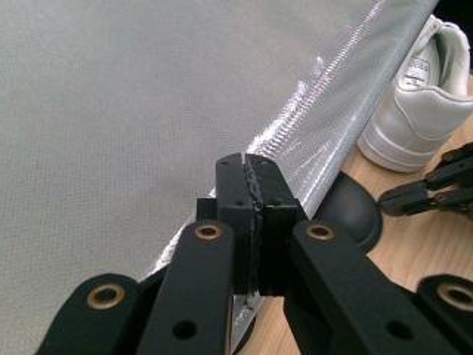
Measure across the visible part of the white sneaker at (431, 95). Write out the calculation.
Actual size ≈ 14.4 cm
Edge pixels: (389, 167), (466, 38)
Size in pixels = √((466 - 389)² + (167 - 38)²) = 150 px
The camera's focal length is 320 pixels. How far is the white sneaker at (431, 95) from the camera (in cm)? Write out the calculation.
Depth = focal length × actual size / size in pixels = 320 × 14.4 / 150 = 30.7 cm
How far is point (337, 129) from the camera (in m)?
0.116
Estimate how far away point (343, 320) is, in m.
0.051
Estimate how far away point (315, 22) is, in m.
0.164
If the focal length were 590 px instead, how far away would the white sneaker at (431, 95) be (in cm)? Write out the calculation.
Depth = focal length × actual size / size in pixels = 590 × 14.4 / 150 = 56.6 cm
